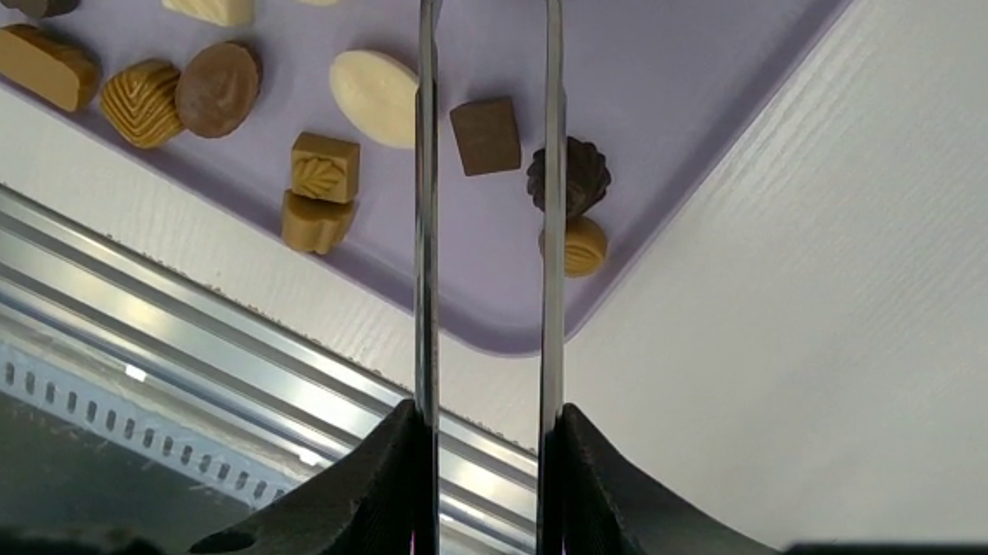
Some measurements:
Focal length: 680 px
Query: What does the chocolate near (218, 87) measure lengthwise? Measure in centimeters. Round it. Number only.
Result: 4
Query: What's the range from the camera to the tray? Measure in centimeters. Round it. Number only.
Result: 21
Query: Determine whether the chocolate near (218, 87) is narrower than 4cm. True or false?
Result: true
